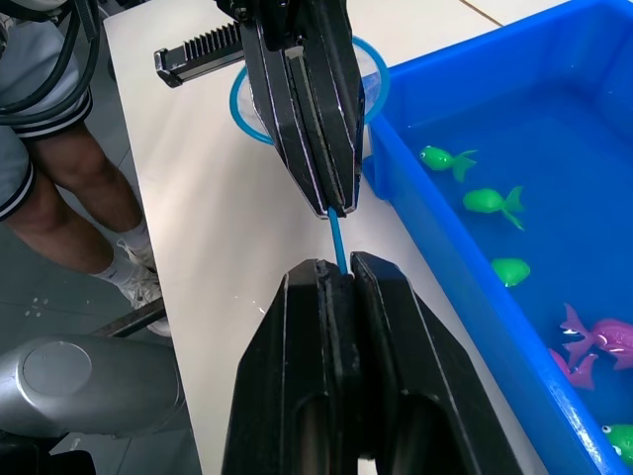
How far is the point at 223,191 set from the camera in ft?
1.10

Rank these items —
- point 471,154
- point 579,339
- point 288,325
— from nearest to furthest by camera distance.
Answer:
point 288,325 → point 579,339 → point 471,154

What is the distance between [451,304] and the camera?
0.744ft

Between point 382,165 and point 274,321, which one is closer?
point 274,321

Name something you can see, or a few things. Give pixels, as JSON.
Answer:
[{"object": "net", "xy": [245, 104]}]

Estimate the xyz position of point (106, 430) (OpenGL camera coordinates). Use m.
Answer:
(-0.199, -0.187, -0.358)

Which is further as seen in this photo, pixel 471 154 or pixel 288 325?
pixel 471 154

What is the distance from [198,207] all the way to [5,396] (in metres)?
0.21

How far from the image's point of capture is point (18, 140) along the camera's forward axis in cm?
66.0

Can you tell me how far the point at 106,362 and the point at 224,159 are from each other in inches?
8.56

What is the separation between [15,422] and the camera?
295 mm

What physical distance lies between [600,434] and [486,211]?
14.2cm

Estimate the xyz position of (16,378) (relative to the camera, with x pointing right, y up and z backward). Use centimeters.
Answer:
(-23.5, -11.3, -29.6)

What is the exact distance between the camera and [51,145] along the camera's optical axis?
71.9 centimetres

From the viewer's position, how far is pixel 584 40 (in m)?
0.26

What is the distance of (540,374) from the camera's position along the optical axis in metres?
0.15

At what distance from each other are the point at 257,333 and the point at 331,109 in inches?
2.82

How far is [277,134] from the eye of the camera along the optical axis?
114 millimetres
